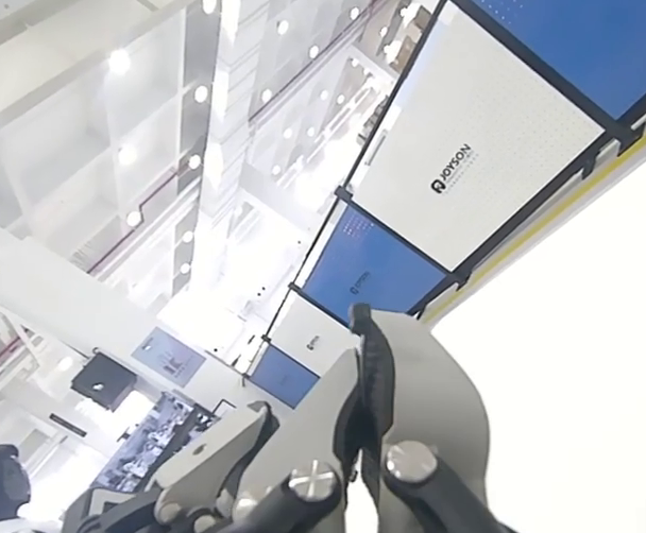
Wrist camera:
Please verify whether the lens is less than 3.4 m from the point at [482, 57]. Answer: Yes
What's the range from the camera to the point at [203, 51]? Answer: 8.73 m
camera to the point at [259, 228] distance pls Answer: 9.04 m
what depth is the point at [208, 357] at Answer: 5.96 m
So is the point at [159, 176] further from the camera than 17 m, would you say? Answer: No
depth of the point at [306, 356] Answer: 5.00 m
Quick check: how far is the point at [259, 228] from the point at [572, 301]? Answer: 8.76 m
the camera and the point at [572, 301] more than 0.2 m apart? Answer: Yes
